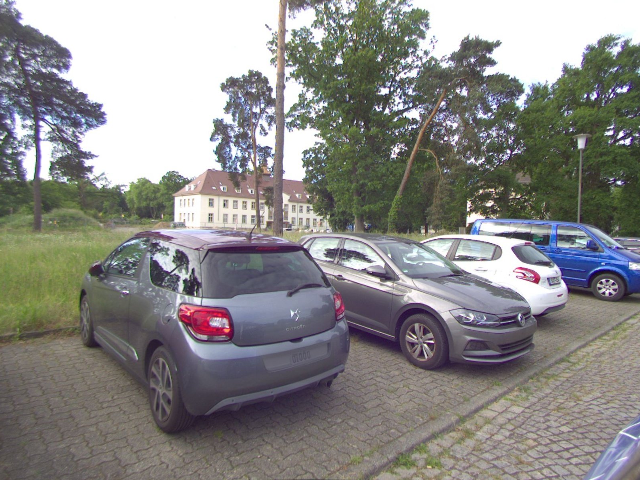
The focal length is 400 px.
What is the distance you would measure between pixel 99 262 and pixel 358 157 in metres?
38.8

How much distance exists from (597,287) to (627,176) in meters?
52.5

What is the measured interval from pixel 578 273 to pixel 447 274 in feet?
24.6

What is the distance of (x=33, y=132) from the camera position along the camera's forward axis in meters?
35.1

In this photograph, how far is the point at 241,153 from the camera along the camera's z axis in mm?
53356

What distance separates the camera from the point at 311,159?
225 ft

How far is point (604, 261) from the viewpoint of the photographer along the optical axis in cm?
1015

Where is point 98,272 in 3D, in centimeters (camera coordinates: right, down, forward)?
(-233, 33, 414)

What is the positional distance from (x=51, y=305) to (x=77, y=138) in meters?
42.8

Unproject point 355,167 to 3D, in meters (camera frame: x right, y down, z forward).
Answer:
(3.86, -7.74, 43.71)

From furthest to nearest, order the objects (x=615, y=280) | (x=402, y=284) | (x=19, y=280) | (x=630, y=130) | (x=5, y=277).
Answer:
(x=630, y=130) > (x=615, y=280) > (x=5, y=277) > (x=19, y=280) > (x=402, y=284)

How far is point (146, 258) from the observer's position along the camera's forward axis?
142 inches

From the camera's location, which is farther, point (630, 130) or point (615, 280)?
point (630, 130)

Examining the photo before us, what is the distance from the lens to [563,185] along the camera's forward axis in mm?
47147

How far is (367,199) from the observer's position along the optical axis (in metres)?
43.7

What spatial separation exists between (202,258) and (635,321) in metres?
8.29

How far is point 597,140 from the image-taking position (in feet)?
164

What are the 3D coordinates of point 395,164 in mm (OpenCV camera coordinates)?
(7764, -7570, 41161)

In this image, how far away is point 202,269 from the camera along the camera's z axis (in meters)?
2.98

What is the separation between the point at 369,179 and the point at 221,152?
20304 mm

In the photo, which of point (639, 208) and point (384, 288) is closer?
point (384, 288)

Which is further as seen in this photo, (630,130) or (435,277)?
(630,130)

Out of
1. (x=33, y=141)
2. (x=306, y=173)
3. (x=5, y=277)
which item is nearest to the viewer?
(x=5, y=277)
